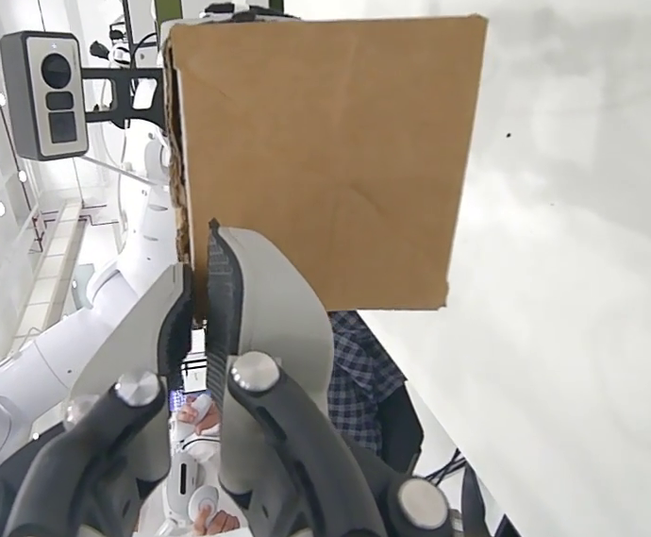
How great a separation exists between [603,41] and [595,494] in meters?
0.235

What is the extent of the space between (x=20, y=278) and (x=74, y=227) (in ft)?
3.345

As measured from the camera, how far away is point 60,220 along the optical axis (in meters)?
5.827

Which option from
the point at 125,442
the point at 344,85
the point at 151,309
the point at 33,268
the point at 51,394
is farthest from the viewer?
the point at 33,268

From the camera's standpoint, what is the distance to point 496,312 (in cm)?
33.4

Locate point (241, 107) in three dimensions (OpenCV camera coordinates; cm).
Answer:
(-2.3, -4.5, 12.3)

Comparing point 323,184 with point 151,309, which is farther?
point 323,184

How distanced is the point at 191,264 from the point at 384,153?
0.217 ft

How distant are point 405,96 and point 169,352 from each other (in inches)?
3.76

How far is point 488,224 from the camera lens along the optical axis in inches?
12.81

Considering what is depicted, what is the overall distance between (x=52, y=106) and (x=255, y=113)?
15.9 centimetres

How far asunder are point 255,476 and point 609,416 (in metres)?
0.237

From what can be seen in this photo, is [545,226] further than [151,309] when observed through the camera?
Yes

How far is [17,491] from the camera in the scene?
0.224 feet

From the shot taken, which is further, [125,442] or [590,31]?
[590,31]

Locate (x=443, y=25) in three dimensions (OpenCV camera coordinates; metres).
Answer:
(0.032, -0.066, 0.128)

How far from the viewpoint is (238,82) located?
121 millimetres

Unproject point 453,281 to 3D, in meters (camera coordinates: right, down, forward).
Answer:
(0.097, 0.010, 0.376)

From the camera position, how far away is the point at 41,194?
5823 millimetres

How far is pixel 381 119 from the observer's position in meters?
0.135

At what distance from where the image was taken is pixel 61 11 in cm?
508.6

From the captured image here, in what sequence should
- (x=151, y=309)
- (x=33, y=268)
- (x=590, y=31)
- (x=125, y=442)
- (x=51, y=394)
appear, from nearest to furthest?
(x=125, y=442) → (x=151, y=309) → (x=590, y=31) → (x=51, y=394) → (x=33, y=268)

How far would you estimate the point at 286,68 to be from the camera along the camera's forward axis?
123 mm
